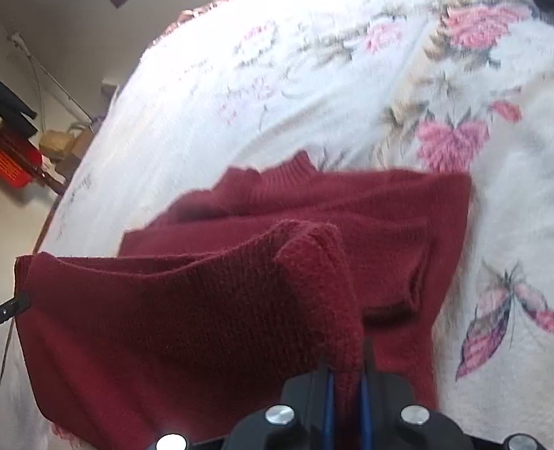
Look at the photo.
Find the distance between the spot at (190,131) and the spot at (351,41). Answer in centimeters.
Estimated: 33.9 cm.

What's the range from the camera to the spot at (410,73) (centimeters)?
About 38.4 cm.

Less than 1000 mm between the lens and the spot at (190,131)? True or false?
true

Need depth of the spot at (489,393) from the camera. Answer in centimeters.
About 16.8 cm.

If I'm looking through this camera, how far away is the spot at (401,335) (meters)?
Somewhere near 0.212 m.

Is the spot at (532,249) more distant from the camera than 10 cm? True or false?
true

